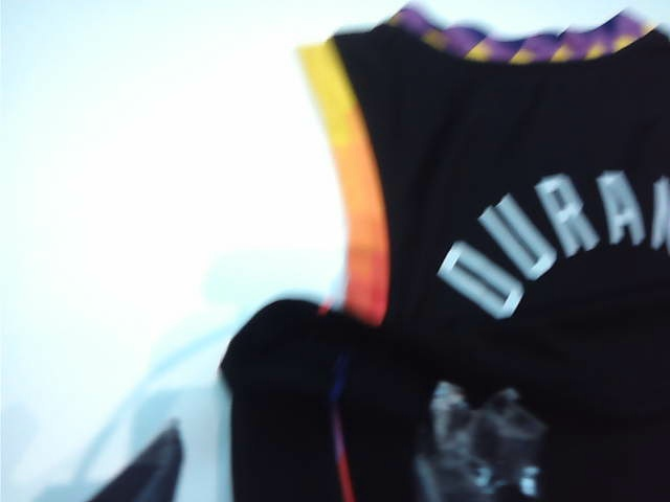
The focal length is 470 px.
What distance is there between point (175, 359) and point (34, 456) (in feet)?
0.19

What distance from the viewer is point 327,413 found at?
7.46 inches

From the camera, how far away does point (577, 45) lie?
12.09 inches

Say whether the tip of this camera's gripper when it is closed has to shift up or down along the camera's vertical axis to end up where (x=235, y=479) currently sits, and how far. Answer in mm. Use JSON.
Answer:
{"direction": "down", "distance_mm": 46}

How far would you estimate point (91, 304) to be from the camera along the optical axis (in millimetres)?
190

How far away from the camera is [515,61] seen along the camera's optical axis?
0.29 m

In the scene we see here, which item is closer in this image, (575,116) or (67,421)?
(67,421)

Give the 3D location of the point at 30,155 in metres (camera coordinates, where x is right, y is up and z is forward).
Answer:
(-0.133, 0.041, 0.203)

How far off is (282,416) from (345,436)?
0.088 feet

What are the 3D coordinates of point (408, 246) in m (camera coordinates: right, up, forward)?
(0.031, 0.003, 0.224)

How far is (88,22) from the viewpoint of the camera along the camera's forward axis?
0.753 ft

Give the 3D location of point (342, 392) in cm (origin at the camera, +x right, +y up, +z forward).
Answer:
(0.0, -5.7, 19.4)

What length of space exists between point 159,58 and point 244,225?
0.10m

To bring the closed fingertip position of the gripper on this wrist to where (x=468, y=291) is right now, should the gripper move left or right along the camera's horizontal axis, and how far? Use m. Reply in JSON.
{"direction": "right", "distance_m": 0.068}

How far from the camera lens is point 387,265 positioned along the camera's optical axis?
218 millimetres

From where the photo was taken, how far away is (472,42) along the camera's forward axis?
286 millimetres

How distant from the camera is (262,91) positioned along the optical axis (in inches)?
9.46

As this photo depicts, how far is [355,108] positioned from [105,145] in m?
0.12

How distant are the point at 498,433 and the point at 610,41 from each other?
0.27 metres

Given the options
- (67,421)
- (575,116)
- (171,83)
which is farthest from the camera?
(575,116)

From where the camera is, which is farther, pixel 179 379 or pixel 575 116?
pixel 575 116

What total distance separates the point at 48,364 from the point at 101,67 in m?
0.14

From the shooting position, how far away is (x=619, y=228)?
263mm

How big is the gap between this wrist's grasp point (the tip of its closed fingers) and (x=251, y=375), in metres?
0.10

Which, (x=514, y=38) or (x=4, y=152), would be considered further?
(x=514, y=38)

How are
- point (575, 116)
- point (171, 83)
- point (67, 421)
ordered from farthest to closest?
point (575, 116)
point (171, 83)
point (67, 421)

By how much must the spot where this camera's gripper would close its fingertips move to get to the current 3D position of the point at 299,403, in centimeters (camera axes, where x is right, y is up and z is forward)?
(-0.8, -2.2, 9.3)
